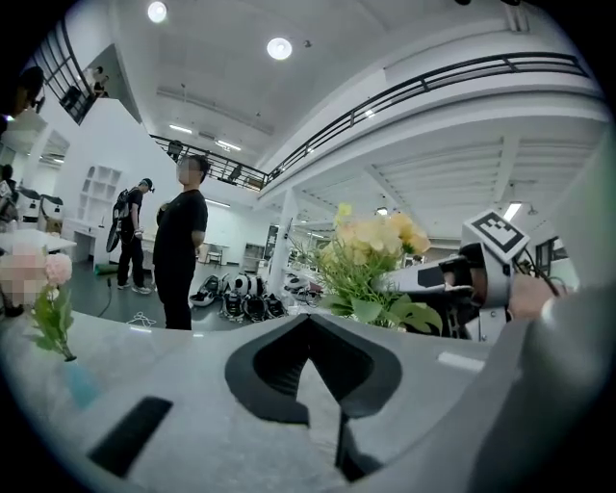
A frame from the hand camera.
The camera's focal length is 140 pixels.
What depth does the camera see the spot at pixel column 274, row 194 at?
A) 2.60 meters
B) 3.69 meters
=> B)
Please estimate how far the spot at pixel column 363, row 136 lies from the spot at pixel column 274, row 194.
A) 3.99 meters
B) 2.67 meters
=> B)
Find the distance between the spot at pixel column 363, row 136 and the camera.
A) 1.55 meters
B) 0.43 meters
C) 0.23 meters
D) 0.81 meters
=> A)
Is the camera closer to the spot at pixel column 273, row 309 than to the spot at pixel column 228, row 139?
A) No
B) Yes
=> B)
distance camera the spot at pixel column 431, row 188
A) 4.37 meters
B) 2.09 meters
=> B)
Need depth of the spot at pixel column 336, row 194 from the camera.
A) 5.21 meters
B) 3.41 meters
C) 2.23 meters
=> B)
